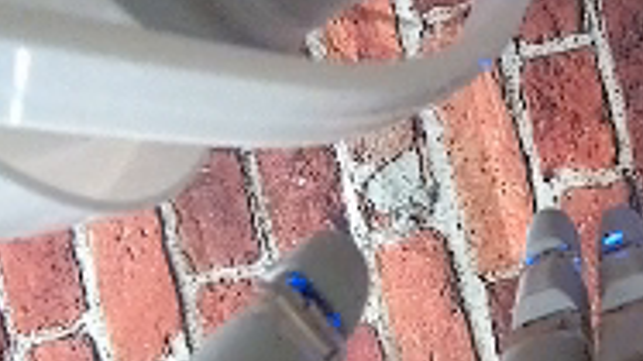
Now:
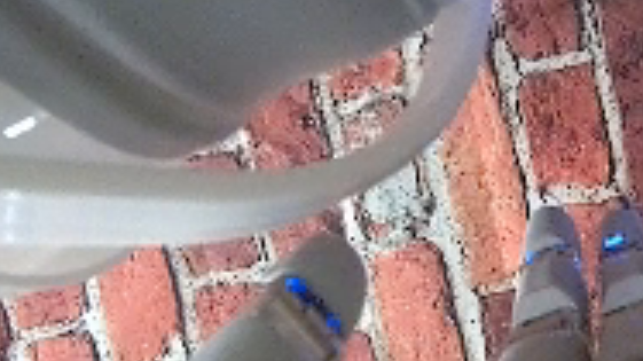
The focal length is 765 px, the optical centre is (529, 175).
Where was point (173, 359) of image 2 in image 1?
[176, 359]
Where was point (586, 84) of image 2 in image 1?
[588, 67]
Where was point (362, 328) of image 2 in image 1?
[368, 319]
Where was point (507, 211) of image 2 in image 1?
[513, 197]
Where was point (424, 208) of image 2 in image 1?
[428, 195]
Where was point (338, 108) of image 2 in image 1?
hidden
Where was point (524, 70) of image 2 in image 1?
[526, 54]
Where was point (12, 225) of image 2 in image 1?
[100, 103]
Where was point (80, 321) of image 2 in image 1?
[80, 324]
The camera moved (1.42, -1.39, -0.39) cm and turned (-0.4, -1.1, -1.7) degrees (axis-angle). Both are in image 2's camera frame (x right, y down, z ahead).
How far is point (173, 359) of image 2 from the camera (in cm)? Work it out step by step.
Same point in image 1: (176, 359)
Lens distortion: small, but non-square pixels can throw off triangulation
Depth by eye ≈ 57.6 cm
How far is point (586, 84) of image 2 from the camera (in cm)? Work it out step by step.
Same point in image 1: (588, 67)
Lens distortion: small, but non-square pixels can throw off triangulation
Depth by eye ≈ 56.1 cm
